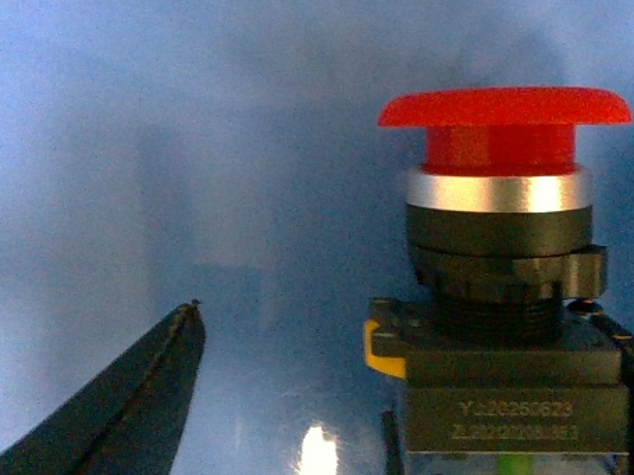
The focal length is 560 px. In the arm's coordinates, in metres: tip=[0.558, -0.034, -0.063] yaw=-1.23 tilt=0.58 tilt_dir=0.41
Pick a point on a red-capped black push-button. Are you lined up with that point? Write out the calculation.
Red-capped black push-button: pixel (501, 268)
Spot straight below the gripper: (381, 308)
Offset right in the picture ≈ 0.015 m
Offset up in the picture ≈ 0.010 m
Picture right, in the arm's axes = (cos(yaw), sin(yaw)) = (cos(-1.23), sin(-1.23)) = (0.334, -0.942)
Picture up, in the arm's axes = (-sin(yaw), cos(yaw)) = (0.942, 0.334)
Move = offset right * picture right + offset up * picture up = 0.015 * (0.334, -0.942) + 0.010 * (0.942, 0.334) = (0.014, -0.011) m
New position = tip + move = (0.558, -0.034) + (0.014, -0.011) = (0.572, -0.045) m
Distance to move = sqrt(0.014^2 + (-0.011)^2) = 0.018 m
Lined up (within 0.02 m)? 0.018 < 0.02, so yes
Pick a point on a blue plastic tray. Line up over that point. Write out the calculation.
Blue plastic tray: pixel (168, 59)
Spot straight below the gripper: (381, 308)
Offset right in the picture ≈ -0.045 m
Offset up in the picture ≈ 0.050 m
Picture right, in the arm's axes = (cos(yaw), sin(yaw)) = (cos(-1.23), sin(-1.23)) = (0.334, -0.942)
Picture up, in the arm's axes = (-sin(yaw), cos(yaw)) = (0.942, 0.334)
Move = offset right * picture right + offset up * picture up = -0.045 * (0.334, -0.942) + 0.050 * (0.942, 0.334) = (0.032, 0.059) m
New position = tip + move = (0.558, -0.034) + (0.032, 0.059) = (0.590, 0.025) m
Distance to move = sqrt(0.032^2 + 0.059^2) = 0.067 m
Lined up before moving (within 0.02 m)? 0.067 >= 0.02, so no
